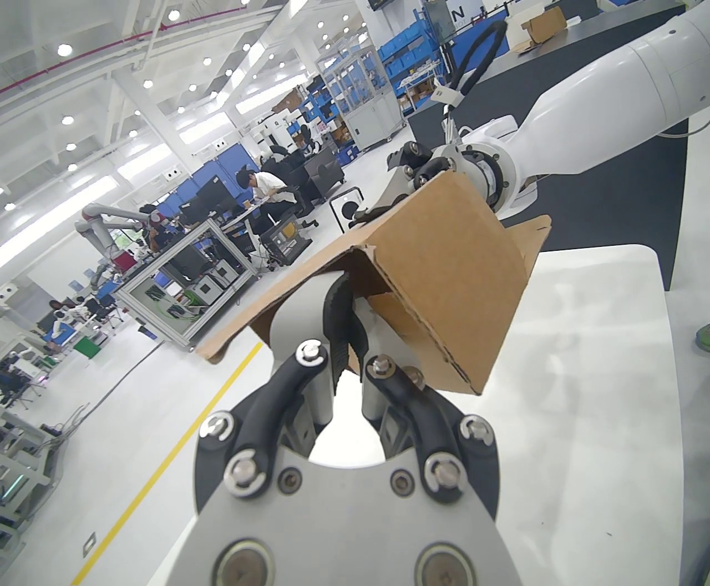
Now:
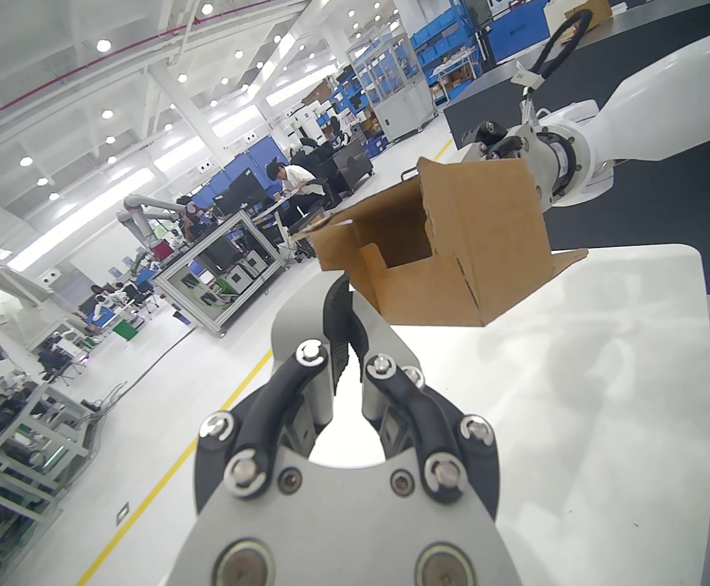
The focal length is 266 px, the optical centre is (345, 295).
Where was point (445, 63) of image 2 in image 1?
[412, 75]
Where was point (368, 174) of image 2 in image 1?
[340, 182]
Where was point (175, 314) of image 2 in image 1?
[140, 328]
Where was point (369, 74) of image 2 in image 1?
[338, 84]
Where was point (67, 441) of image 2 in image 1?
[27, 470]
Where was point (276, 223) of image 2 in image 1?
[247, 231]
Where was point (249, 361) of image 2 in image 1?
[221, 375]
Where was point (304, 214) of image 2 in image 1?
[275, 222]
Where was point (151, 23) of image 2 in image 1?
[115, 28]
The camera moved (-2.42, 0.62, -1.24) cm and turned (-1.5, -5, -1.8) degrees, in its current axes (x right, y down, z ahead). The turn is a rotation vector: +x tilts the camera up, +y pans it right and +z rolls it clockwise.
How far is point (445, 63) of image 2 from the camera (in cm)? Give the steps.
Same point in image 1: (412, 75)
Lens distortion: too large to triangulate
Depth ≈ 471.5 cm
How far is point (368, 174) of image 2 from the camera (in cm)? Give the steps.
Same point in image 1: (340, 182)
Lens distortion: small
Corrected for the turn = (340, 182) rotated by (1.5, 5, 1.8) degrees = (367, 174)
Disparity in x = 367 − 368 = -1 px, too small to triangulate
Depth ≈ 454.6 cm
